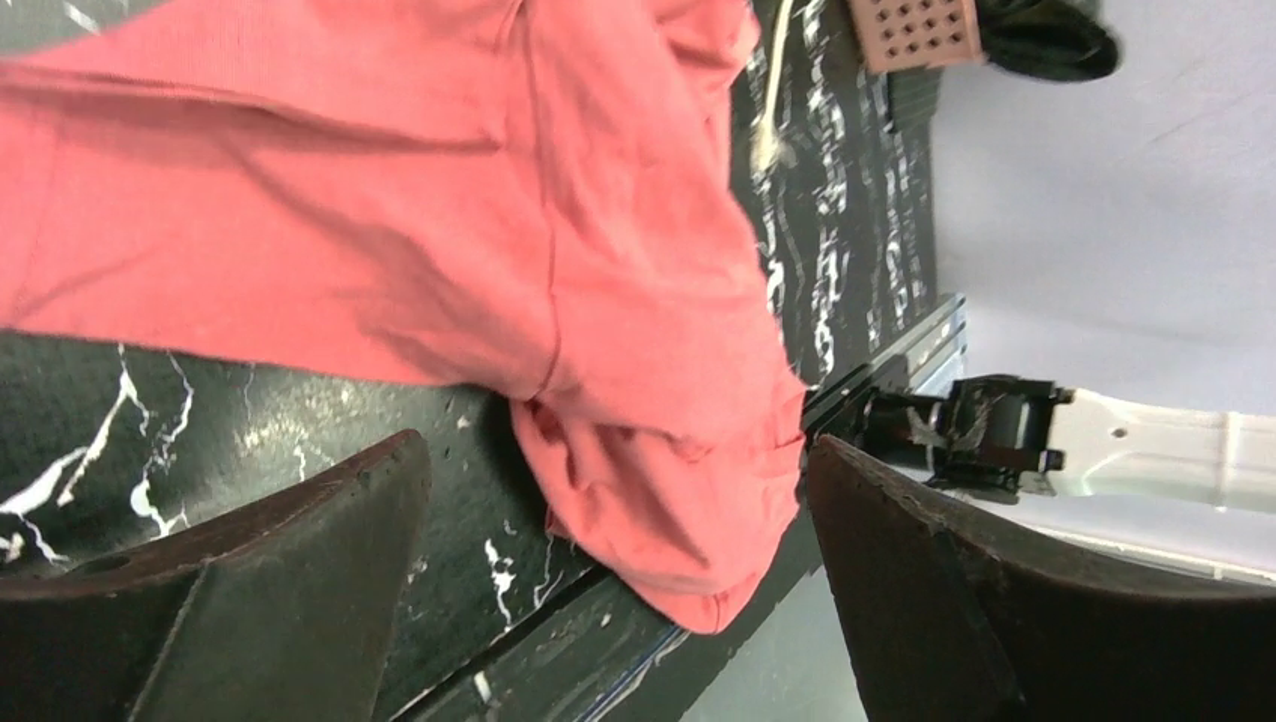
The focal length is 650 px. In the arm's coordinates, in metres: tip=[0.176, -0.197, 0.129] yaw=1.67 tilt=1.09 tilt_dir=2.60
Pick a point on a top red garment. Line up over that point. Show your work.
Top red garment: at (373, 188)
Going straight down, the gripper lands at: (361, 399)
Error right in the picture ~ -0.001 m
Error up in the picture ~ 0.070 m
Picture right, in the arm's axes = (cos(yaw), sin(yaw)) = (cos(1.67), sin(1.67)) = (-0.099, 0.995)
Picture up, in the arm's axes = (-sin(yaw), cos(yaw)) = (-0.995, -0.099)
Move = error right * picture right + error up * picture up = -0.001 * (-0.099, 0.995) + 0.070 * (-0.995, -0.099) = (-0.070, -0.008) m
Goal = tip + move = (0.176, -0.197) + (-0.070, -0.008) = (0.106, -0.205) m
Distance to move = sqrt((-0.070)**2 + (-0.008)**2) = 0.070 m
Lined up before moving (within 0.02 m)? 0.070 >= 0.02, so no
